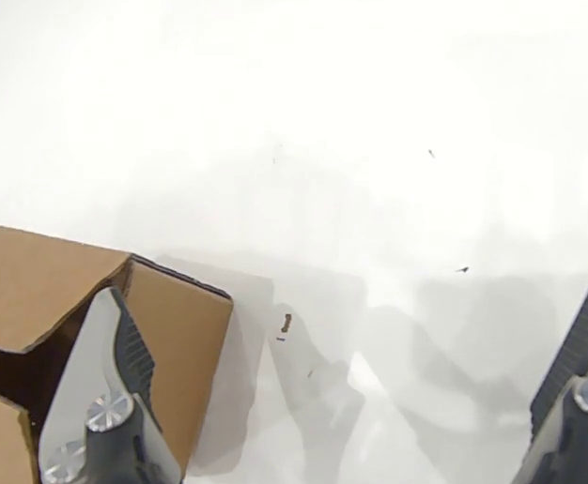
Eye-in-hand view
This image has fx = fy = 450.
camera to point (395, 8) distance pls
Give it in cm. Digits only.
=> 19.8
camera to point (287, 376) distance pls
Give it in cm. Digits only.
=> 18.1
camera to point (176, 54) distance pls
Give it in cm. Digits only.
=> 28.8
